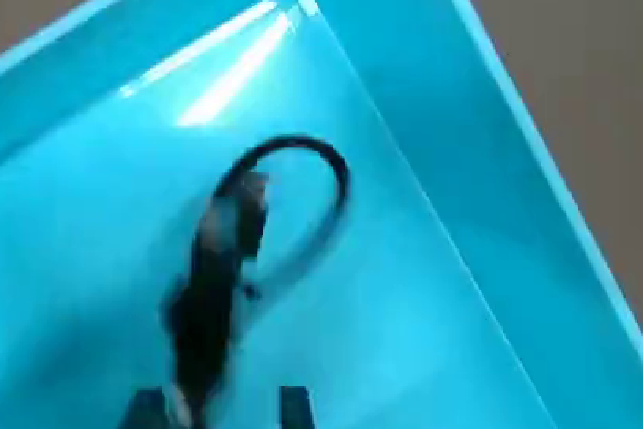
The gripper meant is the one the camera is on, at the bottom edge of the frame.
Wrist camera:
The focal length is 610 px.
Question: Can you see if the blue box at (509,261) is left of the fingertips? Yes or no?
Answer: No.

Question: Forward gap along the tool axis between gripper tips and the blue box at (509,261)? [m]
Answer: 0.081

